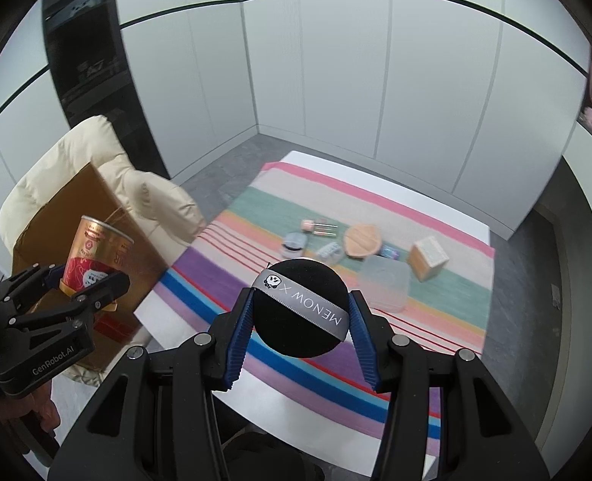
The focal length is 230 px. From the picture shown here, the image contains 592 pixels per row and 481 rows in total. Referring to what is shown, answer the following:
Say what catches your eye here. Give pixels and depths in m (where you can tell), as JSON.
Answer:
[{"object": "clear plastic case", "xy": [385, 284]}, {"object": "black round puff", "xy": [299, 307], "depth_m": 0.105}, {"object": "small wooden box", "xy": [429, 257], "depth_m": 0.319}, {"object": "round wooden lid", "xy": [363, 238], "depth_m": 0.379}, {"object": "striped cloth", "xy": [324, 379], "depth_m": 0.272}]

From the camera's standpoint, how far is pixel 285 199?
480 mm

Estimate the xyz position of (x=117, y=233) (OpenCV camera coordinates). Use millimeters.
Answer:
(-136, -5, 140)

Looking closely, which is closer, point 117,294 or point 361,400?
point 117,294

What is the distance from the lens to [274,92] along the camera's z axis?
4.085ft

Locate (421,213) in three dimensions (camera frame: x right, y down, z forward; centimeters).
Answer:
(26.6, -5.6, 44.1)

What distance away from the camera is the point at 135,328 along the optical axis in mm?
360

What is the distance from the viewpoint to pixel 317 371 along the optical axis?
280mm

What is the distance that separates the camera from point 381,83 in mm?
844

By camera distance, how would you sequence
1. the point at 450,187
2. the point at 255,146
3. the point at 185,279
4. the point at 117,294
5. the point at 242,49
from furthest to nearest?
the point at 255,146 > the point at 242,49 > the point at 450,187 > the point at 185,279 > the point at 117,294

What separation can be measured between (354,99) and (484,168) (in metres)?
0.721

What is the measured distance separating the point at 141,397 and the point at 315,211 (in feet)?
1.415

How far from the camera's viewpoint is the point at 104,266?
13.1 cm

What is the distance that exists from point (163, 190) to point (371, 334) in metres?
0.483

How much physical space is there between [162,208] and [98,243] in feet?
1.172

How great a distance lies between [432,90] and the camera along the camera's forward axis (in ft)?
2.349

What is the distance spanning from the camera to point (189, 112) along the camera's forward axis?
1071 millimetres

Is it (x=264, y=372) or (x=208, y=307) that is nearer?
(x=264, y=372)
